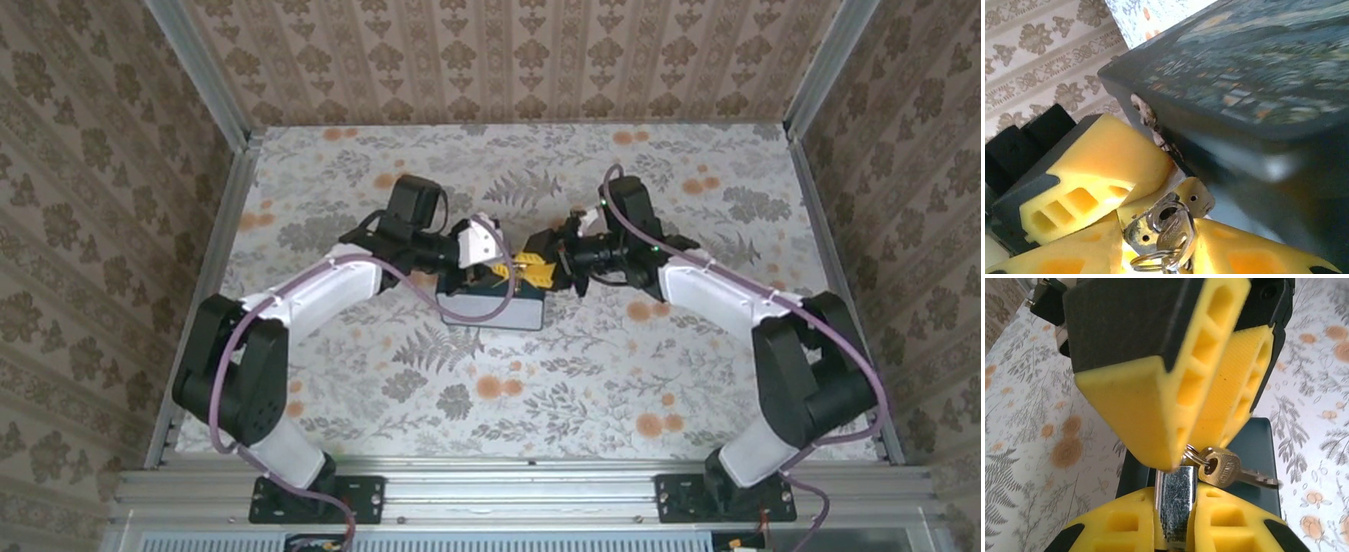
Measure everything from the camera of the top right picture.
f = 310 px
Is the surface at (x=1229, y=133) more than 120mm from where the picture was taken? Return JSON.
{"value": false}
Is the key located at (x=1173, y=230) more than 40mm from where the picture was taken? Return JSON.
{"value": true}
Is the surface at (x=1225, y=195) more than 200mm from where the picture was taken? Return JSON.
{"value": false}
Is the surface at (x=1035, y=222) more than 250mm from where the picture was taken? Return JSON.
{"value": false}
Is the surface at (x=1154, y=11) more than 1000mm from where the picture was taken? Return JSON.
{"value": false}
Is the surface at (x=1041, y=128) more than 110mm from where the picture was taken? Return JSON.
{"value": true}
